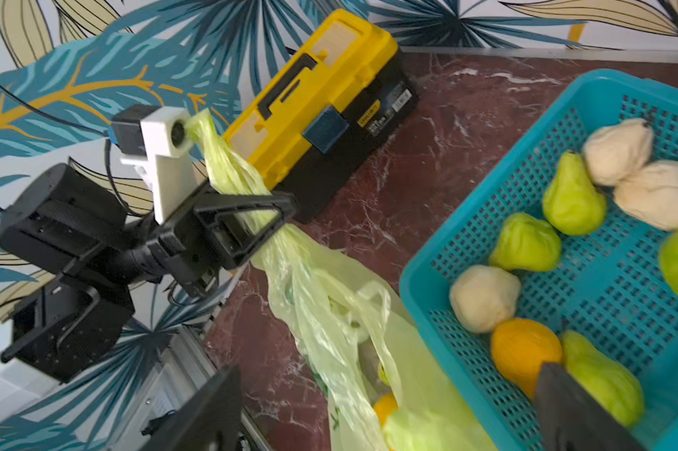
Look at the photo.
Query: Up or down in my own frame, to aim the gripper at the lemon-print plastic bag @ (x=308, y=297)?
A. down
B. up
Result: A.
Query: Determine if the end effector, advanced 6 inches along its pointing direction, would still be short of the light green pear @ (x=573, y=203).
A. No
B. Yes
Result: B.
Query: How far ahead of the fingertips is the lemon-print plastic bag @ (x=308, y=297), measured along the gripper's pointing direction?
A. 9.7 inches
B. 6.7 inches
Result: B.
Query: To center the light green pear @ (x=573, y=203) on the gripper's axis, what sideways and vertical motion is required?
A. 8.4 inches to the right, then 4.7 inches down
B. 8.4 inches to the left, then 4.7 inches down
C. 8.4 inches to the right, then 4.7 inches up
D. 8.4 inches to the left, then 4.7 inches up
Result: A.
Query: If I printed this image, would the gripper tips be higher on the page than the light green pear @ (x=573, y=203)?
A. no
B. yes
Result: A.
